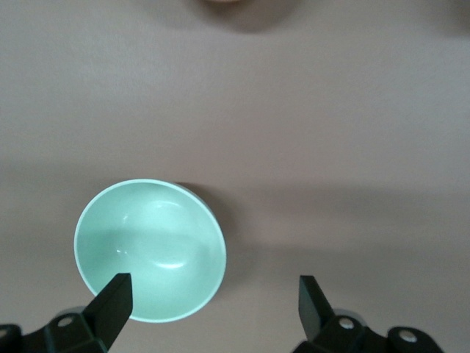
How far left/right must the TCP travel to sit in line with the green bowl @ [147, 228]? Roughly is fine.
81 mm left
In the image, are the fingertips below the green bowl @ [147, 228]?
Yes
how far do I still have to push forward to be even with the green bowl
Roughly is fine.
Roughly 133 mm
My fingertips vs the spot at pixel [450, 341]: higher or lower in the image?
Higher
